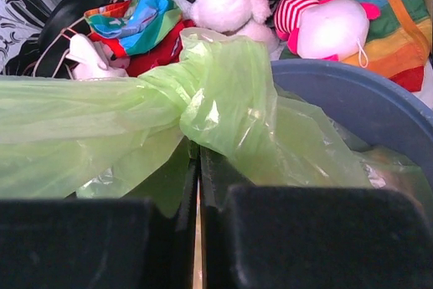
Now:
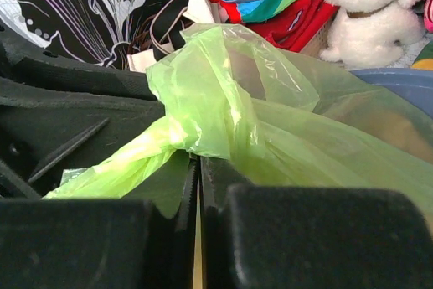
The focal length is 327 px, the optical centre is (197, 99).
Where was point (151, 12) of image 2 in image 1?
[29, 60]
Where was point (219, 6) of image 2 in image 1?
[101, 44]
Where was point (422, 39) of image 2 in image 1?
[278, 47]
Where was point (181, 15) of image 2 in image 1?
[64, 58]
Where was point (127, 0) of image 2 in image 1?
[0, 51]
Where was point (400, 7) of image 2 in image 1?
[256, 23]
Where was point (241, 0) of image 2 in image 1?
[122, 35]
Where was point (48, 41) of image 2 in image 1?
out of view
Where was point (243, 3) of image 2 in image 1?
[124, 38]
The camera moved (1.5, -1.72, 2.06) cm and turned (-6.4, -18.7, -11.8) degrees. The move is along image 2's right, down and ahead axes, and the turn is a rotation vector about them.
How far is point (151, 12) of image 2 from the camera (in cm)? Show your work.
Same point in image 1: (29, 60)
Lens distortion: small
Corrected for the turn = (29, 60) rotated by (6.4, 18.7, 11.8) degrees = (159, 7)
Disparity in x = 159 - 151 = 8 px, too small to triangulate
Depth by eye ≈ 80.9 cm
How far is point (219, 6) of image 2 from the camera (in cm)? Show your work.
Same point in image 1: (101, 44)
Lens distortion: small
Corrected for the turn = (101, 44) rotated by (6.4, 18.7, 11.8) degrees = (225, 1)
Disparity in x = 225 - 219 = 6 px, too small to triangulate
Depth by eye ≈ 65.0 cm
